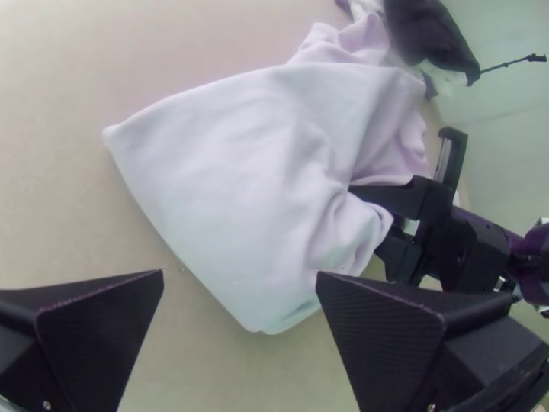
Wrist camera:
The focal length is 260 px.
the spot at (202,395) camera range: 14.2 centimeters.
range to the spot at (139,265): 13.2 centimeters.
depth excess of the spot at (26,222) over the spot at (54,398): 6.4 centimeters.
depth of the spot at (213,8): 18.3 centimeters.
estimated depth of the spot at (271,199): 12.3 centimeters.
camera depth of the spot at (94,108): 12.4 centimeters.
